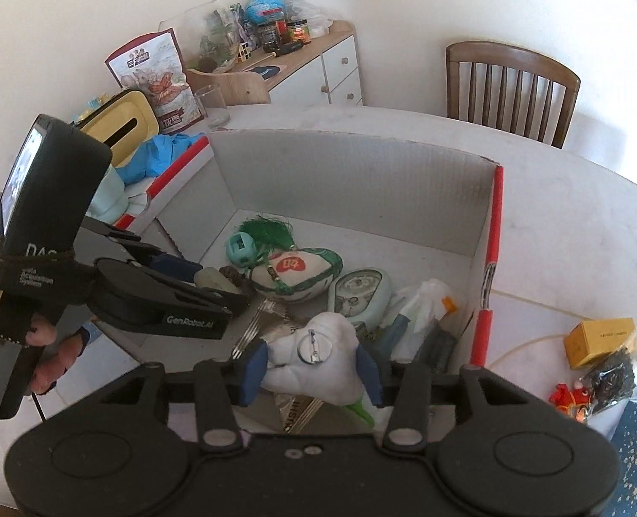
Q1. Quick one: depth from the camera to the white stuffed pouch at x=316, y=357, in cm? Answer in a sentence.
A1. The depth of the white stuffed pouch at x=316, y=357 is 13 centimetres.

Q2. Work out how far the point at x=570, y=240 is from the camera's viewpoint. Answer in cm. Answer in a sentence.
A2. The camera is separated from the point at x=570, y=240 by 27 centimetres.

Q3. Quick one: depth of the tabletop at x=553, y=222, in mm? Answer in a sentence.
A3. The camera sees the tabletop at x=553, y=222 at a depth of 286 millimetres.

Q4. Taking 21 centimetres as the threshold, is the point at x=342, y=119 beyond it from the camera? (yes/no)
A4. yes

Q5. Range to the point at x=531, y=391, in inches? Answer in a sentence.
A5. The z-distance from the camera to the point at x=531, y=391 is 8 inches.

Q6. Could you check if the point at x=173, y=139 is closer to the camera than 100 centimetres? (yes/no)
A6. yes

